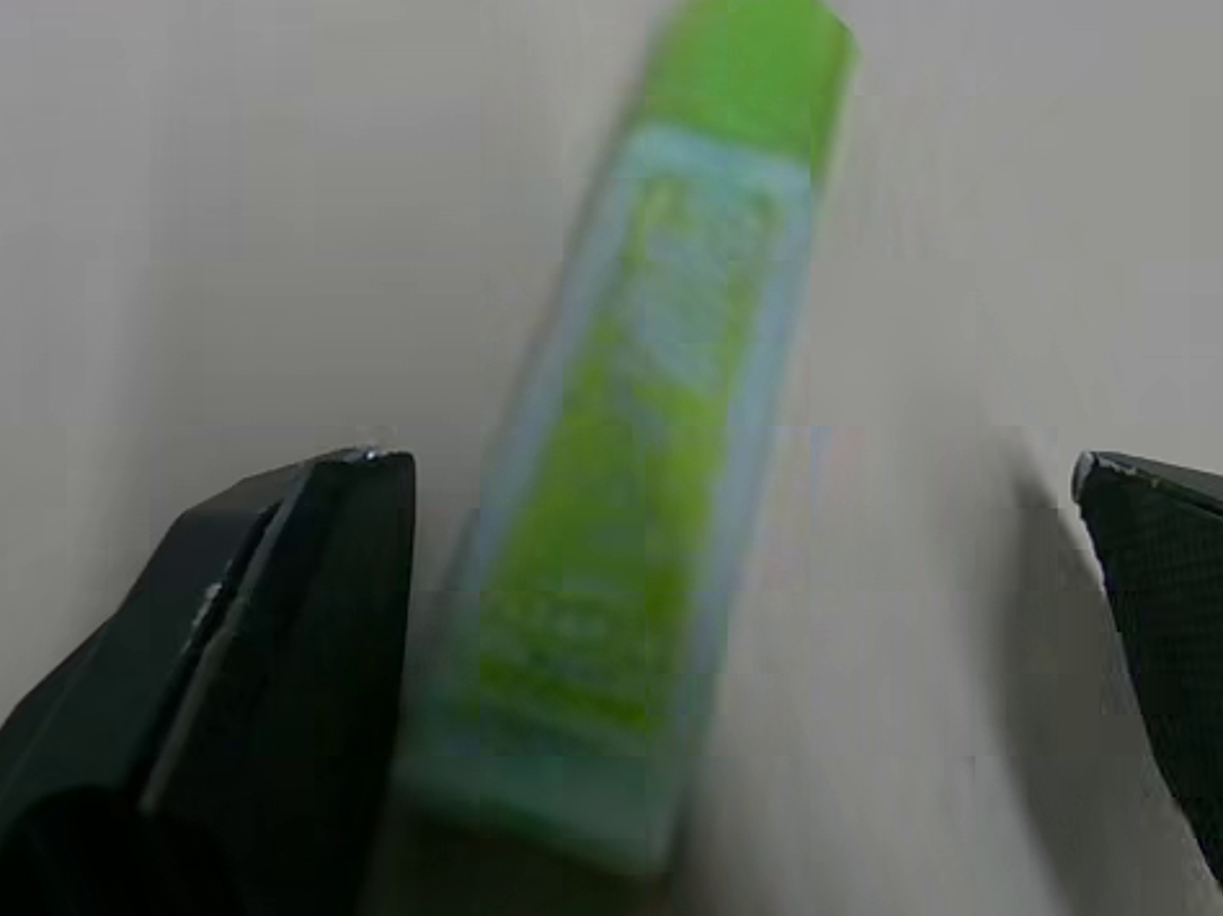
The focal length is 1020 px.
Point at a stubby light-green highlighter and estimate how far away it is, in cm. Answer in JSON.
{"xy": [561, 705], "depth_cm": 8.0}
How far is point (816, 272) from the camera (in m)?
0.117
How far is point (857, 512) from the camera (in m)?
0.101
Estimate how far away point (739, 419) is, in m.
0.097
